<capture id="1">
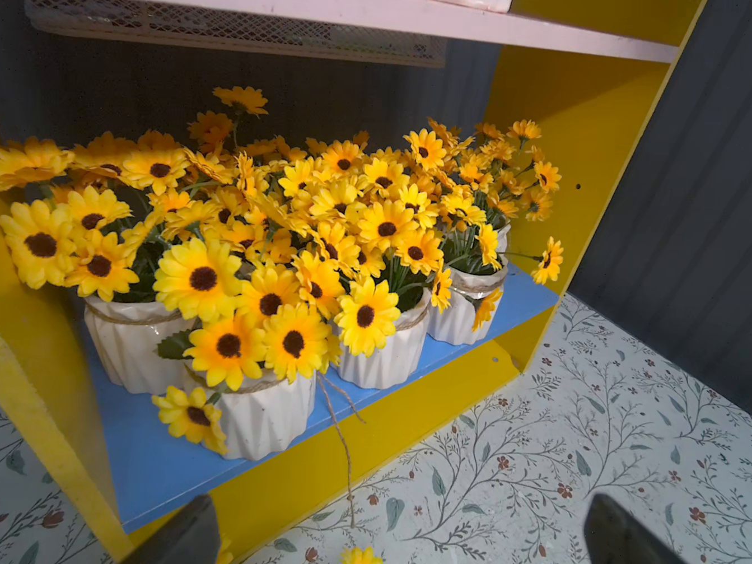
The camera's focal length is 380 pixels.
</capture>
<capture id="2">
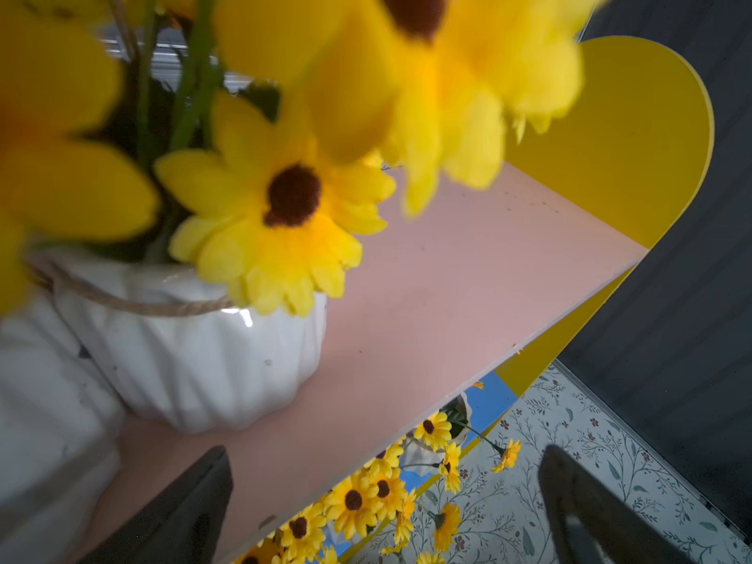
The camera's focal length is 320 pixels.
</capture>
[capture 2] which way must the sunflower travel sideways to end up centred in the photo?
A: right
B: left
A
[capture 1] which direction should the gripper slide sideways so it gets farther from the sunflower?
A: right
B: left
A
